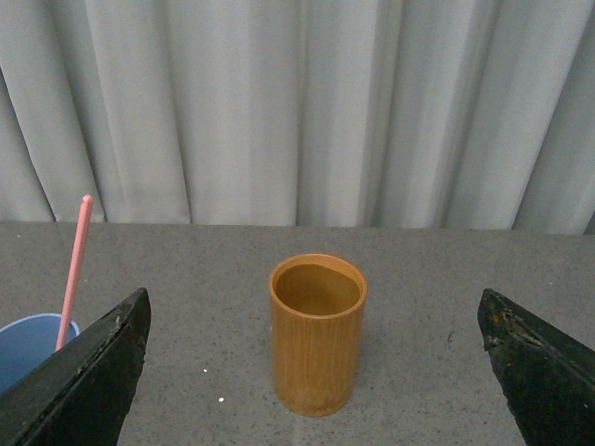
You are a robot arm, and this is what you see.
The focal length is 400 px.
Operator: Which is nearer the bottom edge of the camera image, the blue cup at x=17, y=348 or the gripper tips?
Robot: the blue cup at x=17, y=348
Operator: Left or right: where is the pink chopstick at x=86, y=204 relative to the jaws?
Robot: left
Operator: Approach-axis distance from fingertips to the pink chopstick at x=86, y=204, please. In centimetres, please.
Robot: 19.5
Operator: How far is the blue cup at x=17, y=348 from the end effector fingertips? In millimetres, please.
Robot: 332
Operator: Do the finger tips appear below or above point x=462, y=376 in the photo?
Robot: above
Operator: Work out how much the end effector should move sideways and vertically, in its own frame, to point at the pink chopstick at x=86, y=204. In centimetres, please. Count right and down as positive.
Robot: -15.5, 8.2
